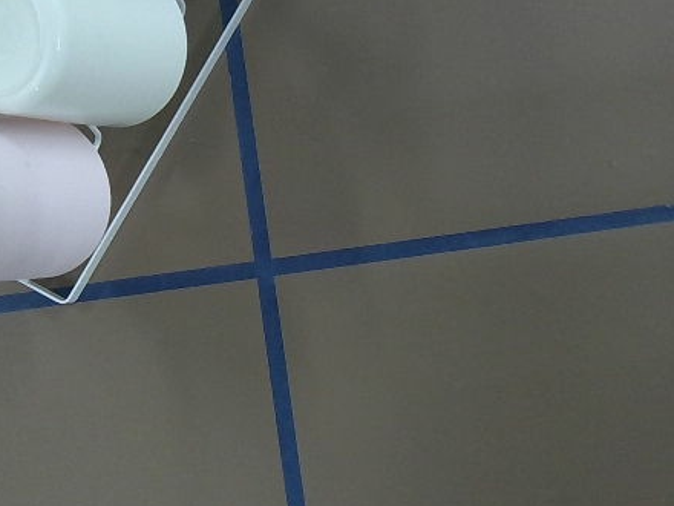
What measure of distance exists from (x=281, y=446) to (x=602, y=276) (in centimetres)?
20.8

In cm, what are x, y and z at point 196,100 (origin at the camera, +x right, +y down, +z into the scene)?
(-8.2, -8.9, 41.2)

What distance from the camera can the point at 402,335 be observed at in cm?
41.2

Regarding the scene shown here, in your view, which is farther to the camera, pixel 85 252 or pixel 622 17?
pixel 622 17

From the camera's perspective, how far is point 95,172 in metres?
0.303

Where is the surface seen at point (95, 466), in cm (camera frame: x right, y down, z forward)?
(-13.8, 12.3, 39.9)

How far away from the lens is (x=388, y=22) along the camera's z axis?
1.379 ft

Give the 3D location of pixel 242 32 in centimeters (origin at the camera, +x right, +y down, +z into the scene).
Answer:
(-5.5, -12.9, 41.5)

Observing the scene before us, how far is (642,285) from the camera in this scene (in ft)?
1.383

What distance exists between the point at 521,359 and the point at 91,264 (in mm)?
252

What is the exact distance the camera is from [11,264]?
267 mm

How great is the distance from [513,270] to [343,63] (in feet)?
0.508

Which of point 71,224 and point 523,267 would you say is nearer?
point 71,224

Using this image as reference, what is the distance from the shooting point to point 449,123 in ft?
1.377

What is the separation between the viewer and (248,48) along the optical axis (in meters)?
0.415

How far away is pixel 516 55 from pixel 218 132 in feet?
0.588

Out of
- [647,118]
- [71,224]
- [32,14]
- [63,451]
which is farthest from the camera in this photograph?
[647,118]

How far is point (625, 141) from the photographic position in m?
0.425

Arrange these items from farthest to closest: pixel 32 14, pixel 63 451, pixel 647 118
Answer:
pixel 647 118, pixel 63 451, pixel 32 14

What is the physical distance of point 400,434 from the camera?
1.344 ft

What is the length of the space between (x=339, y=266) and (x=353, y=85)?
0.106 m

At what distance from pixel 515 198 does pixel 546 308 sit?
0.215 feet

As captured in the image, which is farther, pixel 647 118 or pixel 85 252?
pixel 647 118
